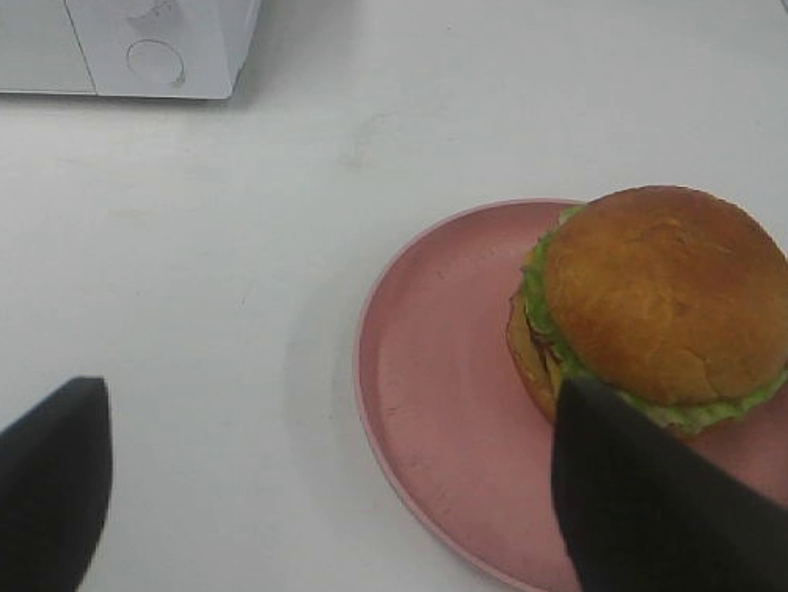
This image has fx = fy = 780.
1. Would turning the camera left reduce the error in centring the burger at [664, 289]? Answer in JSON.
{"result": "no"}
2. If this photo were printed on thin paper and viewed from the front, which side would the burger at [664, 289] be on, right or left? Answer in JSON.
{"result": "right"}
